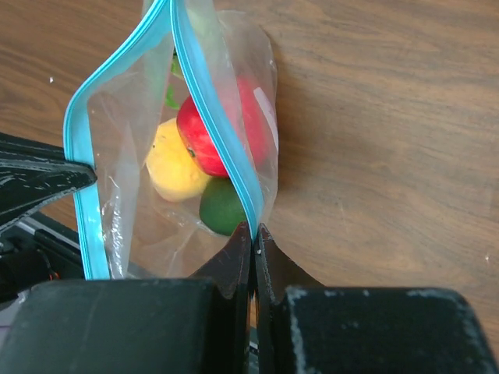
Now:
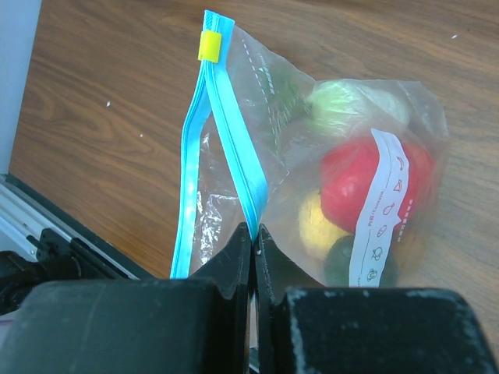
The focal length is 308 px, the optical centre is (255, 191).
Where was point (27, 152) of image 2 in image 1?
out of view
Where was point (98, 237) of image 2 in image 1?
[63, 225]
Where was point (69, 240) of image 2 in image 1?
[32, 232]
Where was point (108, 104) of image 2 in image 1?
[51, 79]
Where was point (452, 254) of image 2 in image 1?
[424, 203]
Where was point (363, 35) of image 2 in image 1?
out of view
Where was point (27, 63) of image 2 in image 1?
out of view
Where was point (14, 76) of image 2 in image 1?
out of view
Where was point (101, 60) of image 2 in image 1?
[35, 29]
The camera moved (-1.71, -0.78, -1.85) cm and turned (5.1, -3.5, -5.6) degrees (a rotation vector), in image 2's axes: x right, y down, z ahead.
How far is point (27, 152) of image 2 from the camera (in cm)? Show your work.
In image 1: out of view, so can't triangulate
Depth ≈ 59.1 cm
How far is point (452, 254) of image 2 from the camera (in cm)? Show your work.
In image 1: (424, 203)
Lens distortion: small
With the camera's turn undone = (424, 203) rotated by (-5.1, 3.5, 5.6) degrees = (448, 250)
Parallax in x = 448 − 452 = -4 px, too small to triangulate
Depth ≈ 31.5 cm
